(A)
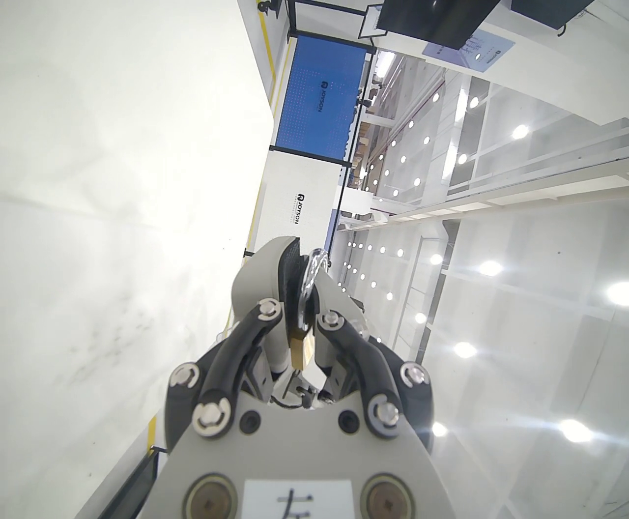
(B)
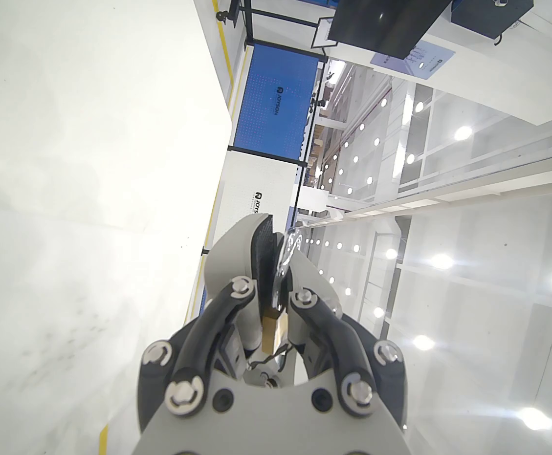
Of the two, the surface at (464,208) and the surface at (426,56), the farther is the surface at (464,208).
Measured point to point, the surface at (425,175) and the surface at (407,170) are 0.73 metres apart.
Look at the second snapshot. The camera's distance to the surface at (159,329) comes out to 0.45 metres.
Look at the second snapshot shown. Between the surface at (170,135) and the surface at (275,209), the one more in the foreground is the surface at (170,135).
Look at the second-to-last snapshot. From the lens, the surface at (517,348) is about 5.38 metres away.
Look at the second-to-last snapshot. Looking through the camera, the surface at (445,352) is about 6.90 metres away.
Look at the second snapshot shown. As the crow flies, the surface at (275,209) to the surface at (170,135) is 2.94 metres.
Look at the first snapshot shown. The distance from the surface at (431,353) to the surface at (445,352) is 0.46 metres.
